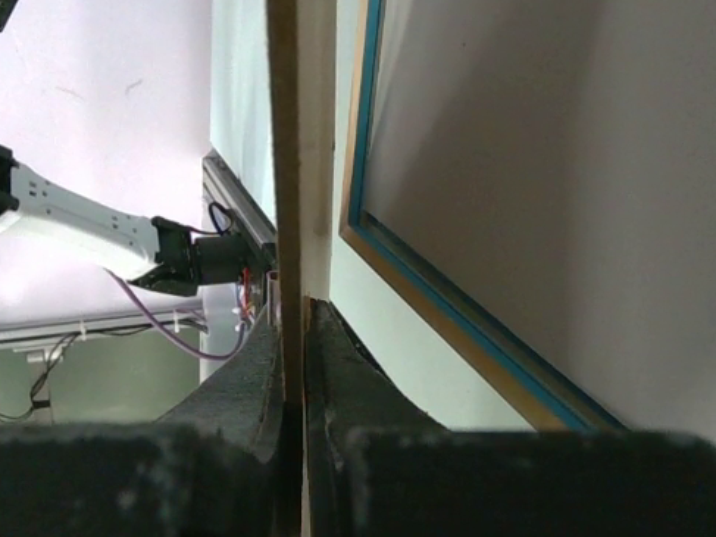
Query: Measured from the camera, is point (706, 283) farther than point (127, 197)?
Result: no
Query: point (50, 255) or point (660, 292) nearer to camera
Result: point (660, 292)
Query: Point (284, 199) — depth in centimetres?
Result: 9.1
